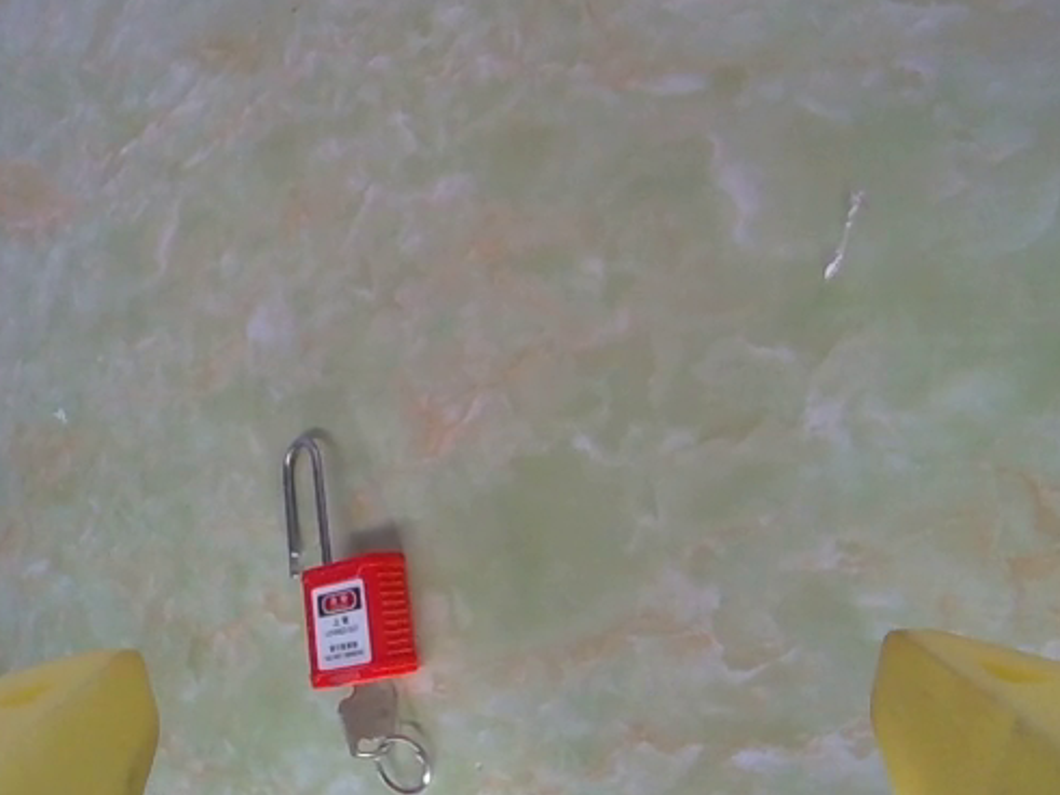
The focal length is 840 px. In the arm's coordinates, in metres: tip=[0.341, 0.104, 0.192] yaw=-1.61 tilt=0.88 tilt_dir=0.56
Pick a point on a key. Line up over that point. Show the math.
Key: pixel (372, 713)
Going straight down, the gripper lands at: (872, 607)
Error right in the image ≈ -0.178 m
Error up in the image ≈ -0.038 m
Image right, in the arm's axes = (cos(yaw), sin(yaw)) = (cos(-1.61), sin(-1.61)) = (-0.039, -0.999)
Image up, in the arm's axes = (-sin(yaw), cos(yaw)) = (0.999, -0.039)
Move = error right · image right + error up · image up = -0.178 · (-0.039, -0.999) + (-0.038) · (0.999, -0.039) = (-0.031, 0.179) m
New position = tip + move = (0.341, 0.104) + (-0.031, 0.179) = (0.310, 0.283) m
Length of the move = √((-0.031)² + 0.179²) = 0.182 m
Lined up before the move (within 0.02 m)? 0.182 ≥ 0.02, so no
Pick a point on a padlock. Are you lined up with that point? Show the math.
Padlock: pixel (359, 621)
Going straight down, the gripper lands at: (872, 607)
Error right in the image ≈ -0.174 m
Error up in the image ≈ -0.005 m
Image right, in the arm's axes = (cos(yaw), sin(yaw)) = (cos(-1.61), sin(-1.61)) = (-0.039, -0.999)
Image up, in the arm's axes = (-sin(yaw), cos(yaw)) = (0.999, -0.039)
Move = error right · image right + error up · image up = -0.174 · (-0.039, -0.999) + (-0.005) · (0.999, -0.039) = (0.002, 0.174) m
New position = tip + move = (0.341, 0.104) + (0.002, 0.174) = (0.343, 0.278) m
Length of the move = √(0.002² + 0.174²) = 0.174 m
Lined up (within 0.02 m)? 0.174 ≥ 0.02, so no
